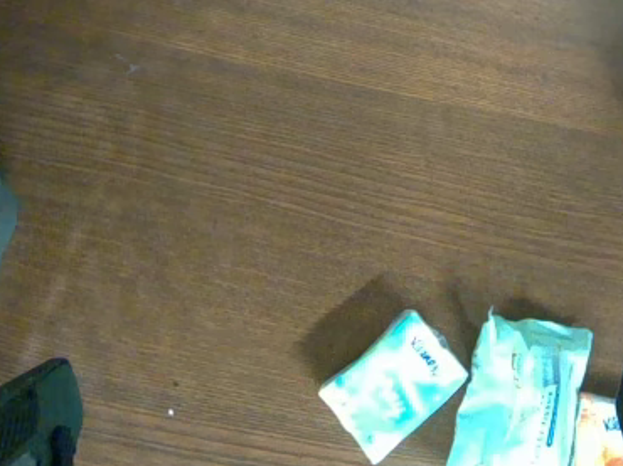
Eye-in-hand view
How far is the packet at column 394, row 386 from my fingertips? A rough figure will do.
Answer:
Distance is 0.24 meters.
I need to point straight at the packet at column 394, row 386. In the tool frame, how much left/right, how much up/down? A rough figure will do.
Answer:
Go 0.02 meters to the right and 0.17 meters down.
